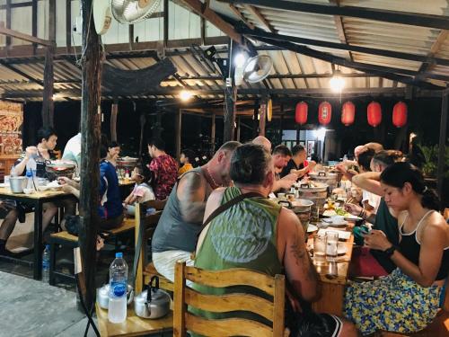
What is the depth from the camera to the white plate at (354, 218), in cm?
431.4
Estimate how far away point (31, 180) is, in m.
5.855
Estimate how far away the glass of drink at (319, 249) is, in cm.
292.2
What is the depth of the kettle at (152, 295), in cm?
292.4
